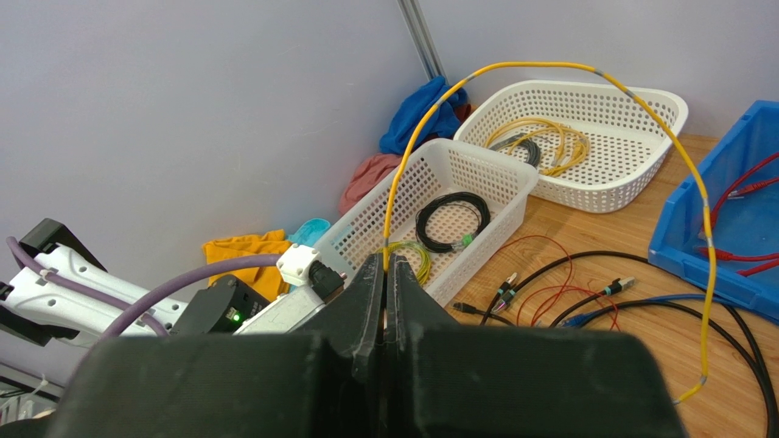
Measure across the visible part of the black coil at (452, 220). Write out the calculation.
Actual size ≈ 14.1 cm
Edges: (416, 234), (488, 208)
Apparent size = √((488 − 416)² + (234 − 208)²) = 77 px
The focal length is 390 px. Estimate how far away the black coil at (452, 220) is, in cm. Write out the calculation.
Distance from the camera = focal length × actual size / apparent size = 390 × 14.1 / 77 = 71.4 cm
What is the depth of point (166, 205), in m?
0.72
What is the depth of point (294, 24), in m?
0.75
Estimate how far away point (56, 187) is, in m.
0.62
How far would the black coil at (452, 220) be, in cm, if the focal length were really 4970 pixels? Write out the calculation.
Distance from the camera = focal length × actual size / apparent size = 4970 × 14.1 / 77 = 910.1 cm
